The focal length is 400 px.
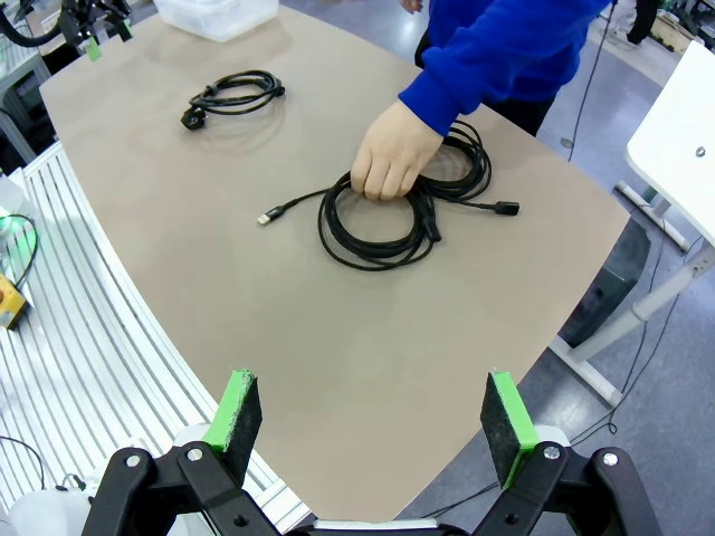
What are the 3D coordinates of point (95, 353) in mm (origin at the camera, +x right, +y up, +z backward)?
(-446, -130, -573)

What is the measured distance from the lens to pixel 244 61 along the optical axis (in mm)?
688

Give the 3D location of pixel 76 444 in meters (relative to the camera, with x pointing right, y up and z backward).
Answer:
(-0.459, -0.273, -0.500)

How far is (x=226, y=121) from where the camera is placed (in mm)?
604

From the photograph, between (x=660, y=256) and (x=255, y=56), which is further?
(x=660, y=256)

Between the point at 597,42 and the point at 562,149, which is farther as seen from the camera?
the point at 597,42

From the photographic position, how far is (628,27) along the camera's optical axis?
264.4 cm

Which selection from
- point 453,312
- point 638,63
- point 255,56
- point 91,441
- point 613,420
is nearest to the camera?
point 453,312

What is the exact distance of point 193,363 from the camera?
1.391 feet

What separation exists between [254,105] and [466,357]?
51.4 cm

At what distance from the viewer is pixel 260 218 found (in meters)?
0.507

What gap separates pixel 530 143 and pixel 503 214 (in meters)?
0.165

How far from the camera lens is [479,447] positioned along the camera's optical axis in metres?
1.168

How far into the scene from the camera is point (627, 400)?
1.200m

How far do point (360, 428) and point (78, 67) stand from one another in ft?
3.427

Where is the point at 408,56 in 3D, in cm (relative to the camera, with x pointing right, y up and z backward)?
(29.0, 132.3, -217.8)

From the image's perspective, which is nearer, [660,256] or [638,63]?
[660,256]

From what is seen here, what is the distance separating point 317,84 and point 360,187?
26.9cm

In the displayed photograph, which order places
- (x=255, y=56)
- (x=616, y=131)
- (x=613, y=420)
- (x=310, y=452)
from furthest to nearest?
(x=616, y=131) > (x=613, y=420) > (x=255, y=56) > (x=310, y=452)

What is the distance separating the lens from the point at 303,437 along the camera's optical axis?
0.389 m

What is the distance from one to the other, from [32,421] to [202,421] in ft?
1.151

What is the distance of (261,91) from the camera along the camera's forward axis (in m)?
0.638

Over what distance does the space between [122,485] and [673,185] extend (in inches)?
32.63
